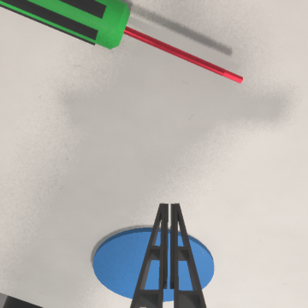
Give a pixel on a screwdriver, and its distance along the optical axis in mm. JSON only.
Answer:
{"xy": [97, 25], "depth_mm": 142}

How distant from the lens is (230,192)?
0.228 metres

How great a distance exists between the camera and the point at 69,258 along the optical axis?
0.923 feet

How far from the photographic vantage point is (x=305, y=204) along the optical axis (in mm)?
232

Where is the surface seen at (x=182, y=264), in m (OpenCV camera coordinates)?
(0.023, 0.088, 0.273)

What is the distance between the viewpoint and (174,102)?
7.38 inches

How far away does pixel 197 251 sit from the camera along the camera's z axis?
262 mm

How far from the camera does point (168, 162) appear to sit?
0.214 meters

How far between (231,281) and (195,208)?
98 mm

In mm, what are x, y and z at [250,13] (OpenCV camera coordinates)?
(44, -65, 157)

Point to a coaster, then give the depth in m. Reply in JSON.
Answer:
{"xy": [128, 259], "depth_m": 0.272}

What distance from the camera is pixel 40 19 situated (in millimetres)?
145

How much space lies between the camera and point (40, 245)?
272mm
